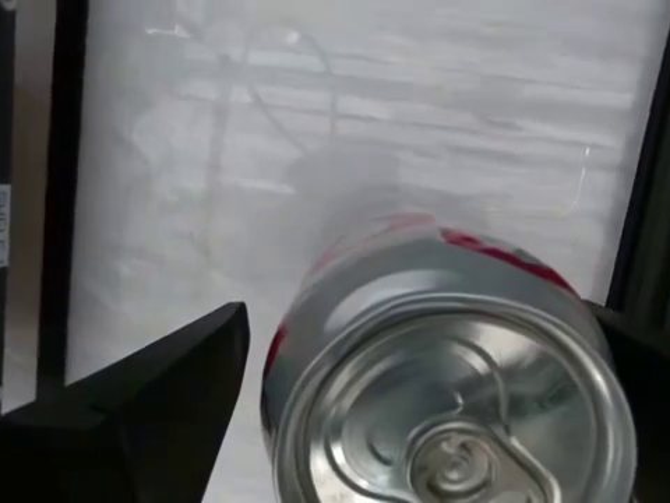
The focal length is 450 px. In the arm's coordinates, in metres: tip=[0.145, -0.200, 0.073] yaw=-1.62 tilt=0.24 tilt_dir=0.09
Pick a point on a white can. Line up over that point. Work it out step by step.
White can: at (451, 384)
Going straight down, the gripper lands at: (411, 326)
Offset right in the image ≈ 0.005 m
Offset up in the image ≈ -0.001 m
Image right, in the arm's axes = (cos(yaw), sin(yaw)) = (cos(-1.62), sin(-1.62)) = (-0.049, -0.999)
Image up, in the arm's axes = (-sin(yaw), cos(yaw)) = (0.999, -0.049)
Move = offset right * image right + offset up * image up = 0.005 * (-0.049, -0.999) + (-0.001) * (0.999, -0.049) = (-0.001, -0.005) m
Goal = tip + move = (0.145, -0.200) + (-0.001, -0.005) = (0.144, -0.205) m
Length of the move = sqrt((-0.001)^2 + (-0.005)^2) = 0.005 m
Lined up to begin with (within 0.02 m)? 0.005 < 0.02, so yes
